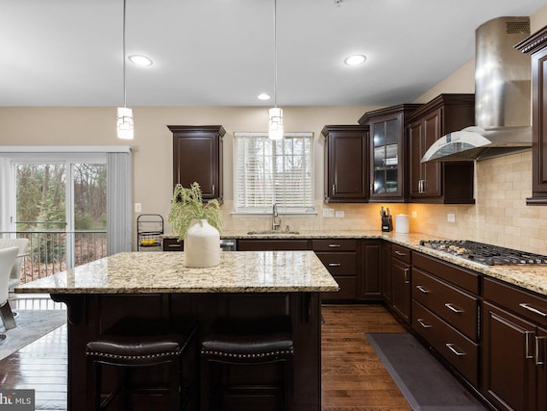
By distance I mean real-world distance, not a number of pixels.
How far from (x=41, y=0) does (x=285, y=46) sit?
6.10ft

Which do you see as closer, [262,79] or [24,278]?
[262,79]

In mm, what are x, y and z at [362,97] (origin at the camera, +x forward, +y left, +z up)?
(3847, -1222, 1472)

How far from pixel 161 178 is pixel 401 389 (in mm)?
3822

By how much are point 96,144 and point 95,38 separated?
2.10 metres

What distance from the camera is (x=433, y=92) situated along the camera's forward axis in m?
3.53

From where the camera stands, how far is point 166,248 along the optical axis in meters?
3.71

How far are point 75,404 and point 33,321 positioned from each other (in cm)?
228

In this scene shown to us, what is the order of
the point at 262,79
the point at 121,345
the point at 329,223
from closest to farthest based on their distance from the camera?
the point at 121,345 → the point at 262,79 → the point at 329,223

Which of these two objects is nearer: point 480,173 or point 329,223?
point 480,173

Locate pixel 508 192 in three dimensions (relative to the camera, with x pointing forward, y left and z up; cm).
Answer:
(235, -197, 10)

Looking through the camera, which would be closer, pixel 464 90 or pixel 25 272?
pixel 464 90

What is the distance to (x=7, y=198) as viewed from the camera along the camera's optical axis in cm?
422

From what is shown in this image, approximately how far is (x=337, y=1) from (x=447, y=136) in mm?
1326

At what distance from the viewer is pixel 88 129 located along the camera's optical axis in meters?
4.20

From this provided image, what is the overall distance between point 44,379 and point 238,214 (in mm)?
2663

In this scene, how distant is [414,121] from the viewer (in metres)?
3.22

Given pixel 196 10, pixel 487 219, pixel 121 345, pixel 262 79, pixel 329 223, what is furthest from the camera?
pixel 329 223

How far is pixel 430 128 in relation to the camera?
291 cm

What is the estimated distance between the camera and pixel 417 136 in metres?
3.15

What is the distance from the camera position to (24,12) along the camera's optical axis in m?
2.17

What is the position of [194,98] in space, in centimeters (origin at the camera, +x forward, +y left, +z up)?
(387, 108, 146)

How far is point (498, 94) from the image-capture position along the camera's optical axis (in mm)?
2157
